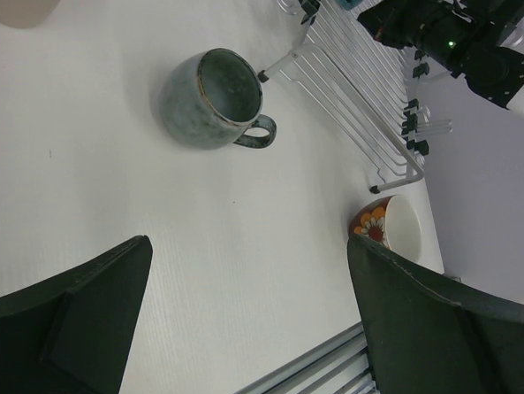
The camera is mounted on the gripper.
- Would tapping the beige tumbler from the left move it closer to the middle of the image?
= yes
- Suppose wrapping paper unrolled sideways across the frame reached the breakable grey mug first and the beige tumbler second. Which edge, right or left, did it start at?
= right
